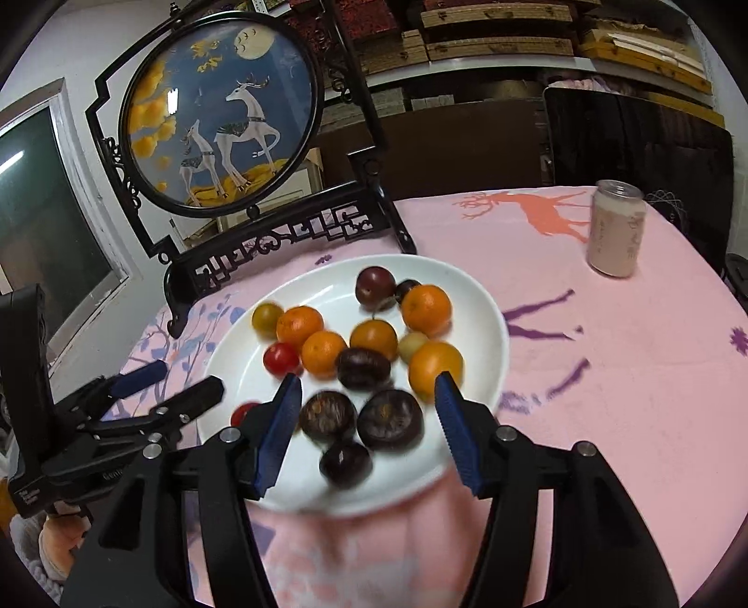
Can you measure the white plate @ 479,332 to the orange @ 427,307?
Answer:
Approximately 0.044 m.
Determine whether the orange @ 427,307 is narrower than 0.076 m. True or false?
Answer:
True.
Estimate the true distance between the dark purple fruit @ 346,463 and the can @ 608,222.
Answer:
About 0.297 m, straight-line.
